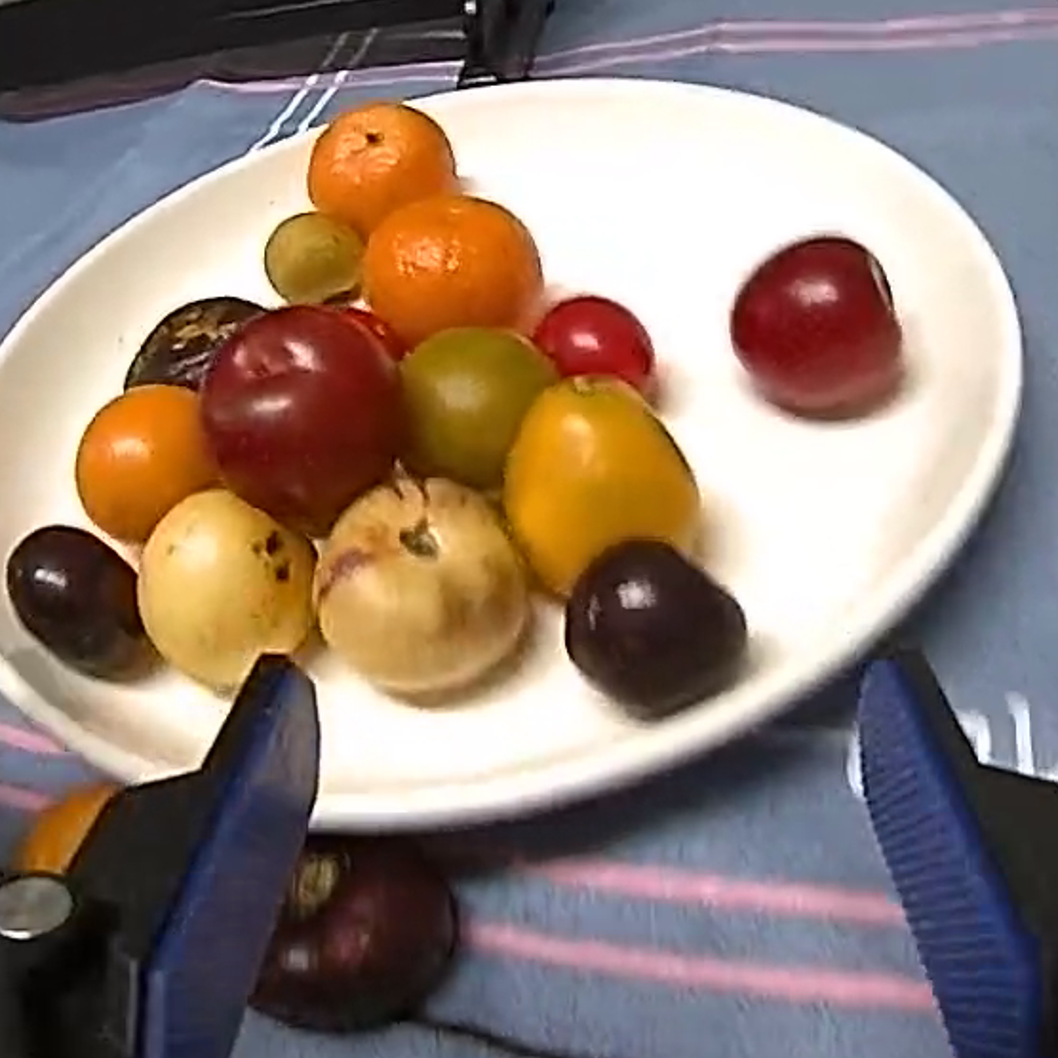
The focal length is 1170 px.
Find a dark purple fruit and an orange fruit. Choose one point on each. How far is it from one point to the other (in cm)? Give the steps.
Dark purple fruit: pixel (661, 636), depth ≈ 19.0 cm
Orange fruit: pixel (385, 155), depth ≈ 32.8 cm
Gap in the image plane ≈ 12.9 cm
Depth gap = 32.8 - 19.0 = 13.8 cm
Total distance = √(gap in the image plane² + depth gap²) = √(12.9² + 13.8²) = 18.9 cm
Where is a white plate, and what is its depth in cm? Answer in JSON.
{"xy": [649, 198], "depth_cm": 33.5}
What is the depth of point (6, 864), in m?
0.201
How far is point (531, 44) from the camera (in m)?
0.448
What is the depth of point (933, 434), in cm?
23.9
